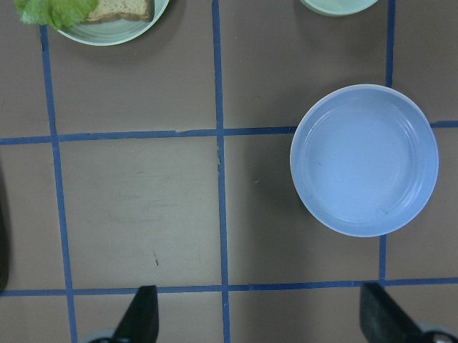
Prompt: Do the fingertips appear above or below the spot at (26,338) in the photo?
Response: above

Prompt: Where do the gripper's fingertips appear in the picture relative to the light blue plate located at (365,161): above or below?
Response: below

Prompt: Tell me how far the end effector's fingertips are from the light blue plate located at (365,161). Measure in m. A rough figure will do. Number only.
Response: 0.37

